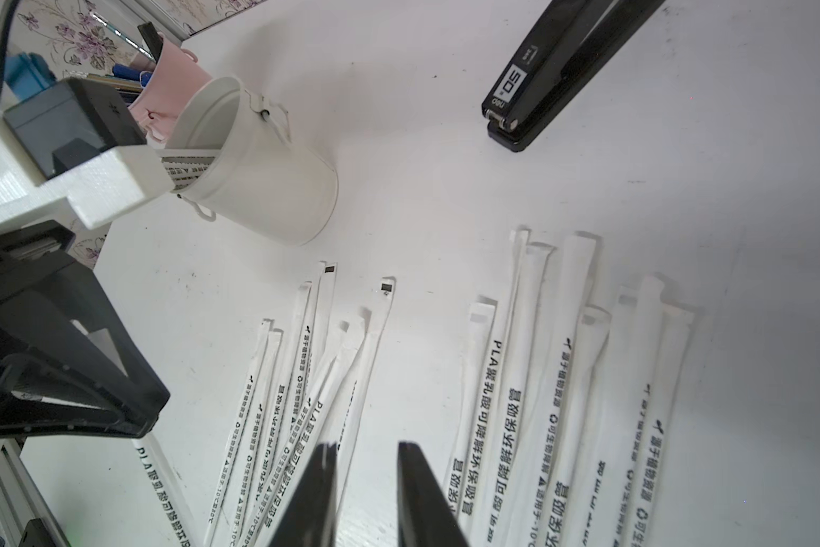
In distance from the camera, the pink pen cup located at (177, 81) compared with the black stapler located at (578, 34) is farther.
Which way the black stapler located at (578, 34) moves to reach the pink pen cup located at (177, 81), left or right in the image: left.
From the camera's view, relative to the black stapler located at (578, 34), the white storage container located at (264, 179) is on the left.
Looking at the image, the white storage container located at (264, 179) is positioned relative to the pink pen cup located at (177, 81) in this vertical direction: down.
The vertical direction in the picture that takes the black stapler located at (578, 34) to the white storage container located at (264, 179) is down.
